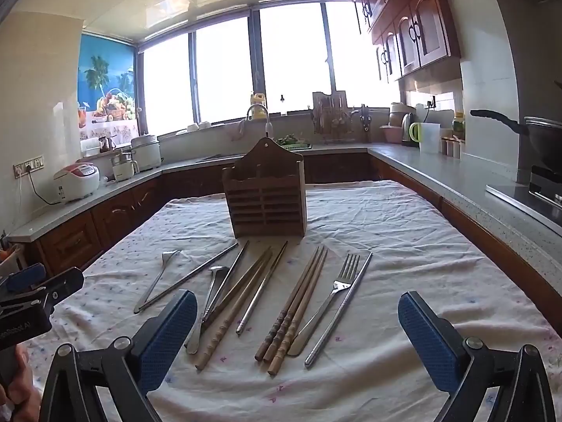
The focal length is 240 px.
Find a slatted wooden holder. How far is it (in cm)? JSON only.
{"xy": [264, 185], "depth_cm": 42.7}
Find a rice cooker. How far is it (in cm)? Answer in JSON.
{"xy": [144, 148], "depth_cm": 166.1}
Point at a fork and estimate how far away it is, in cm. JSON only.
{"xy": [344, 281], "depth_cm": 31.2}
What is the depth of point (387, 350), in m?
0.194
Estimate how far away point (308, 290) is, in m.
0.296
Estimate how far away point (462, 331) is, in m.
0.188
